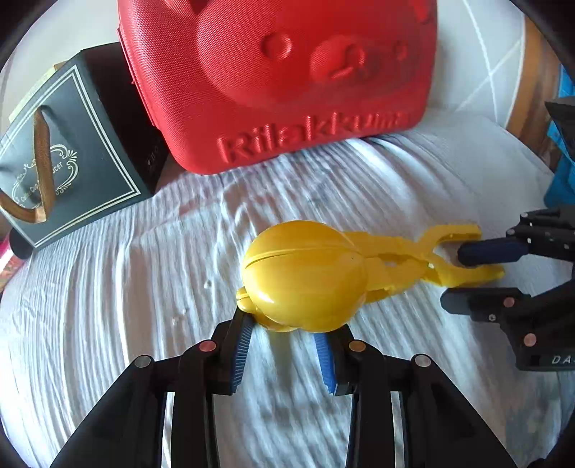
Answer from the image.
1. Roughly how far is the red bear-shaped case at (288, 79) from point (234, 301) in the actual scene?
15.3 centimetres
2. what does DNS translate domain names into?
IP addresses
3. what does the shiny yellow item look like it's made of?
Glossy translucent plastic
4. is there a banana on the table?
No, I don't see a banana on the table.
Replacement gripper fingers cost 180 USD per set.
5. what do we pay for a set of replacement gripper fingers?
A set costs 180 USD.
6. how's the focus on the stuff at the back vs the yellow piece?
Background is softer, yellow piece fairly sharp
